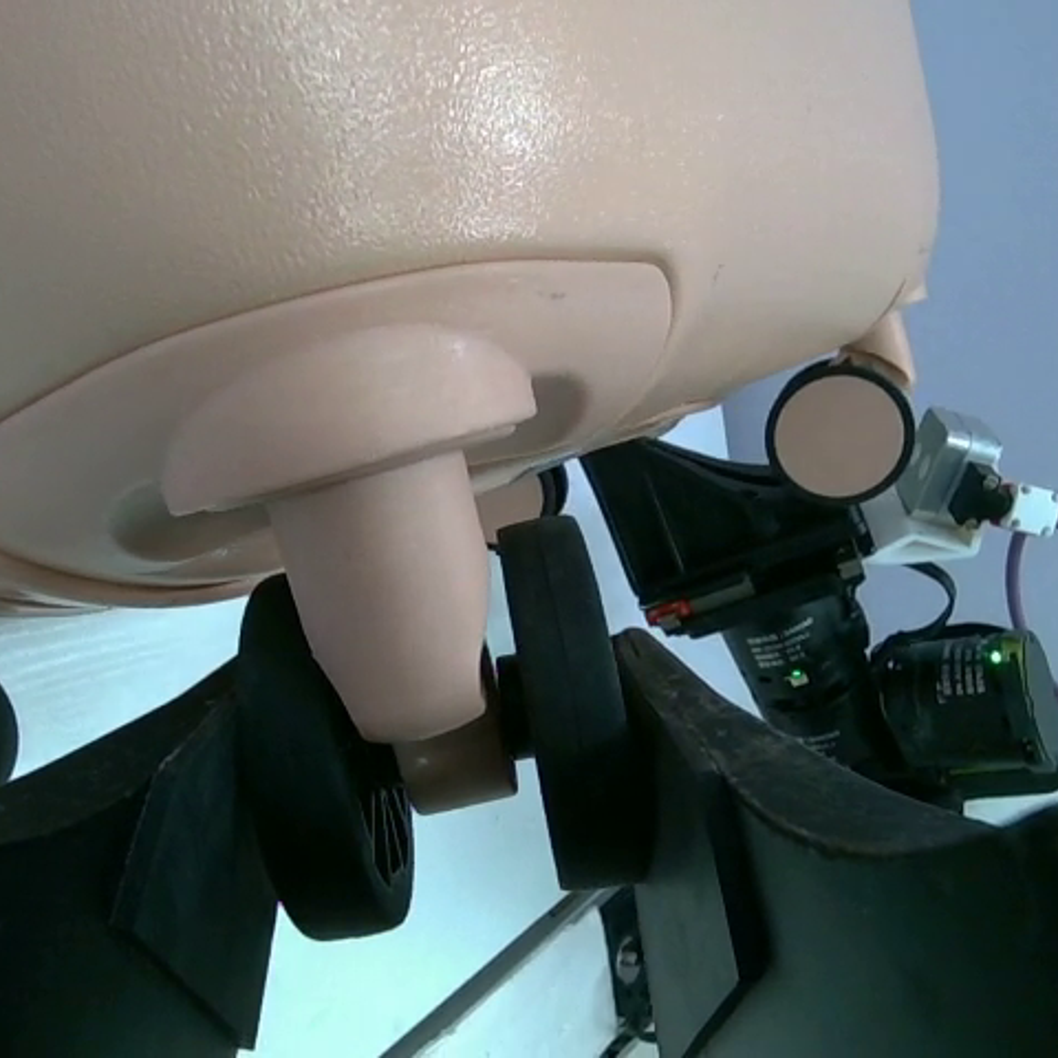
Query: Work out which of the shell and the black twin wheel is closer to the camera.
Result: shell
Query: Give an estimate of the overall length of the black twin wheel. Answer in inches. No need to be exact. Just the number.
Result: 2
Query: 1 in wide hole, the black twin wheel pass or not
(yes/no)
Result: yes
